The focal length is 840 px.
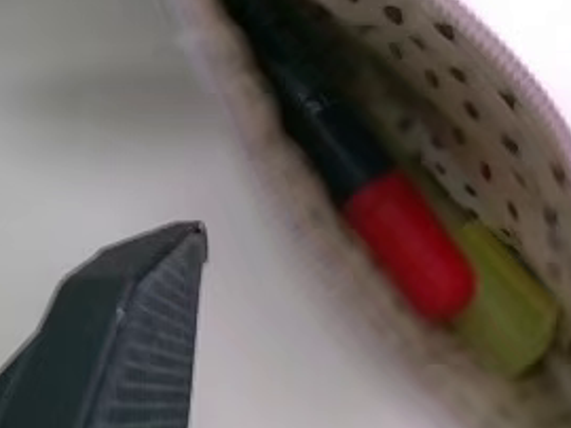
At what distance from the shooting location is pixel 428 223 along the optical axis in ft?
0.60

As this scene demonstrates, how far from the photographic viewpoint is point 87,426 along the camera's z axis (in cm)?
6.5

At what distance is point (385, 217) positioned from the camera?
0.600ft

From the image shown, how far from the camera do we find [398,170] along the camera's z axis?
0.602 ft

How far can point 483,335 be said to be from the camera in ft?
0.61

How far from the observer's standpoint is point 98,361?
0.07 m

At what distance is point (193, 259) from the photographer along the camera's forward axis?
9.8cm

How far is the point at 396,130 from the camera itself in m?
0.18
